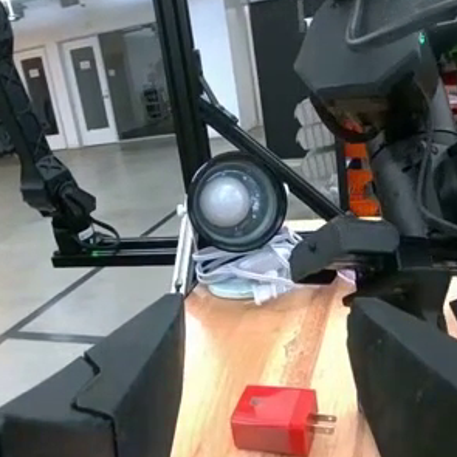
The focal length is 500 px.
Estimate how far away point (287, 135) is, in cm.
466.2
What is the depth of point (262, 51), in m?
4.578
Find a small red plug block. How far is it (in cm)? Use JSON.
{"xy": [278, 420], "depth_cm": 35.5}
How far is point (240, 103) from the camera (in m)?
5.134
